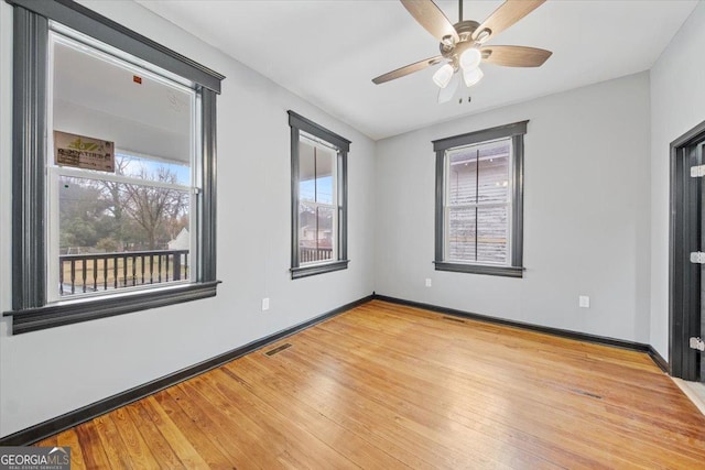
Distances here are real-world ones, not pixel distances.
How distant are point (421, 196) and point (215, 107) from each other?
116 inches

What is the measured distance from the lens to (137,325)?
6.30ft

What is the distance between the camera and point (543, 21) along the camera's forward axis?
201 centimetres

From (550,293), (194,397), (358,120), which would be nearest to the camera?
(194,397)

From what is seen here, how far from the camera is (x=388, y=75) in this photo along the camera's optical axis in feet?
6.76

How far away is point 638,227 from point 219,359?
13.9ft

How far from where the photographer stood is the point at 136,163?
2.04 m

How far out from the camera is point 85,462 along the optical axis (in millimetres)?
1383

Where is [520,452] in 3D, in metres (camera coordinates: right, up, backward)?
(0.92, -1.19, -1.46)

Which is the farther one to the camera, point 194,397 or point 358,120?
point 358,120

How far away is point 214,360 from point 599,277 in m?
3.93

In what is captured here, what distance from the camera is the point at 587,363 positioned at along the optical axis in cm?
244

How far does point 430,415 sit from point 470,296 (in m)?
2.25

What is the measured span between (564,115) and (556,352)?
2582mm

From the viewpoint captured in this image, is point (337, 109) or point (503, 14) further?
point (337, 109)

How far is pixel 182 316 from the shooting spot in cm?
216

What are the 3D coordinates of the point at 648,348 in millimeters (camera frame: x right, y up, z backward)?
(2880, -1105, -2602)

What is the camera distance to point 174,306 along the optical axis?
212cm

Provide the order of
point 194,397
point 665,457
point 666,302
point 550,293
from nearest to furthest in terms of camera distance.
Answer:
1. point 665,457
2. point 194,397
3. point 666,302
4. point 550,293

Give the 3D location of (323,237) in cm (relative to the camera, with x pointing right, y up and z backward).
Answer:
(-42, -3, -388)

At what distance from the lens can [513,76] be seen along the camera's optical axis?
8.95ft

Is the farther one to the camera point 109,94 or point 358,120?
point 358,120

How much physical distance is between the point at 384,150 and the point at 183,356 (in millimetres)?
3923
